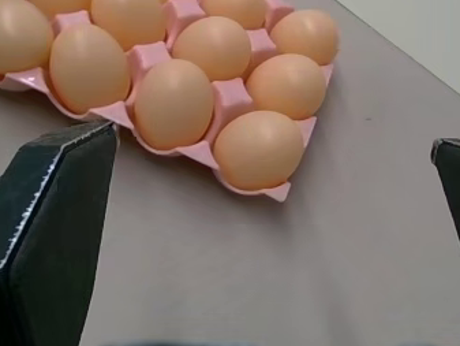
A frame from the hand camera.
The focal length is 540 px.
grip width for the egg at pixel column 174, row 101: 3.8 centimetres.
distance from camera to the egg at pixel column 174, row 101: 25.7 centimetres.
